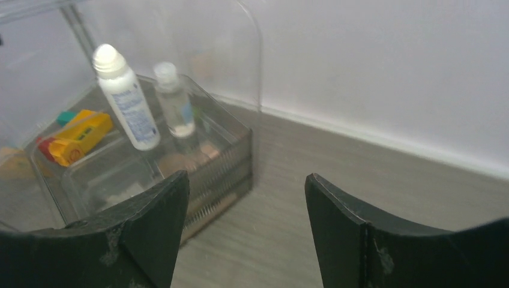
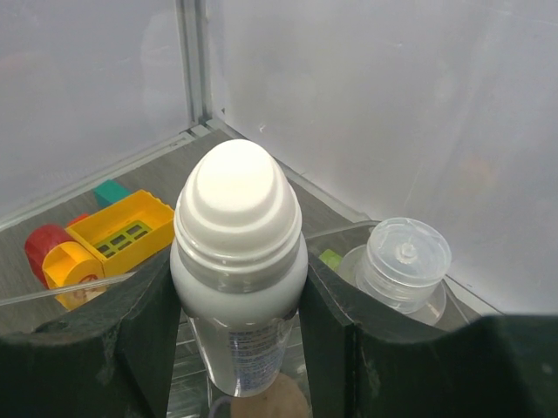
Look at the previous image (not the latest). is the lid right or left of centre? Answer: left
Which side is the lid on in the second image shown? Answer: right
